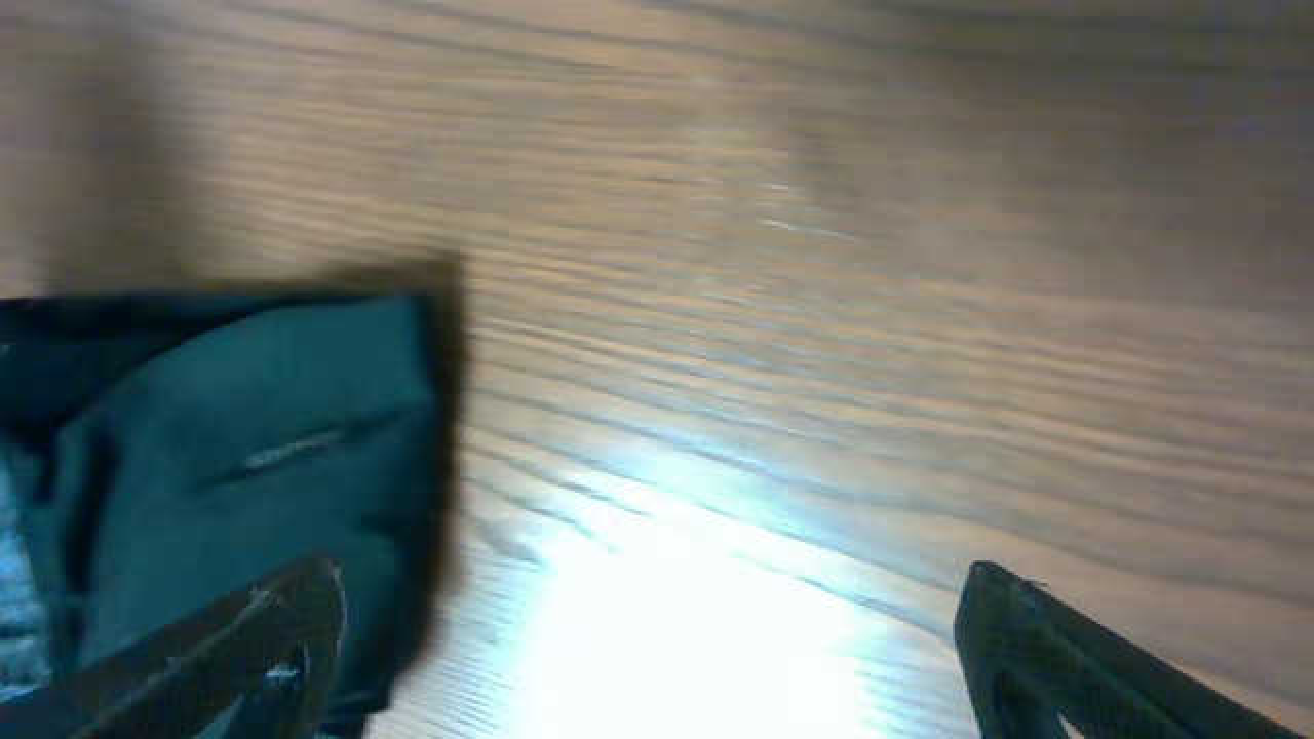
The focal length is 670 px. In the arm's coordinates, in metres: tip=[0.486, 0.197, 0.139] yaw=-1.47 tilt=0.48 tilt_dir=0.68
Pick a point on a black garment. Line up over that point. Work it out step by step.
Black garment: at (220, 419)
Going straight down, the gripper lands at: (766, 452)
Error right in the image ≈ -0.220 m
Error up in the image ≈ 0.006 m
Image right, in the arm's axes = (cos(yaw), sin(yaw)) = (cos(-1.47), sin(-1.47)) = (0.101, -0.995)
Image up, in the arm's axes = (-sin(yaw), cos(yaw)) = (0.995, 0.101)
Move = error right · image right + error up · image up = -0.220 · (0.101, -0.995) + 0.006 · (0.995, 0.101) = (-0.016, 0.220) m
Goal = tip + move = (0.486, 0.197) + (-0.016, 0.220) = (0.470, 0.417) m
Distance to move = √((-0.016)² + 0.220²) = 0.221 m
Lined up before the move (within 0.02 m)? 0.221 ≥ 0.02, so no
